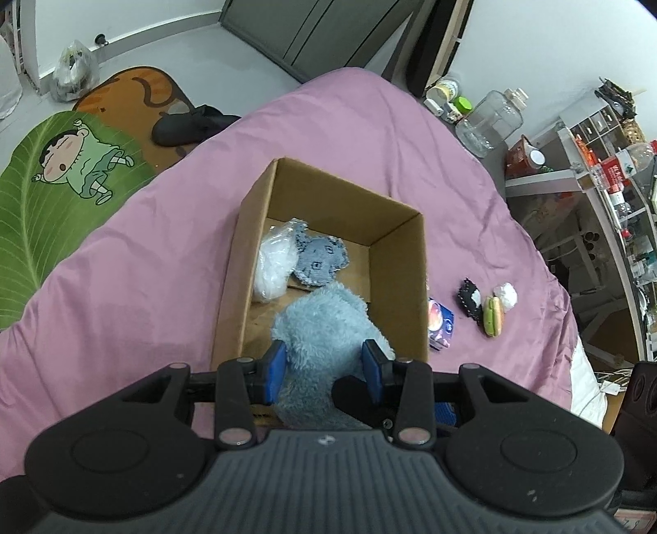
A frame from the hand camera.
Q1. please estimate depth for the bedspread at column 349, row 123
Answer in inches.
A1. 16.9in

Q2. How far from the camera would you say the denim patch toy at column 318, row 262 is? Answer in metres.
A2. 0.302m

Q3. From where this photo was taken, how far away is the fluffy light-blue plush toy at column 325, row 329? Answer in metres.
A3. 0.151m

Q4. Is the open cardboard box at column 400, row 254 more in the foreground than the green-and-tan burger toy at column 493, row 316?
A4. yep

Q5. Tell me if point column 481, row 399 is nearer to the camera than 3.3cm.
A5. nope

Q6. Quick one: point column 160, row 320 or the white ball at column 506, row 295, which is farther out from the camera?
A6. the white ball at column 506, row 295

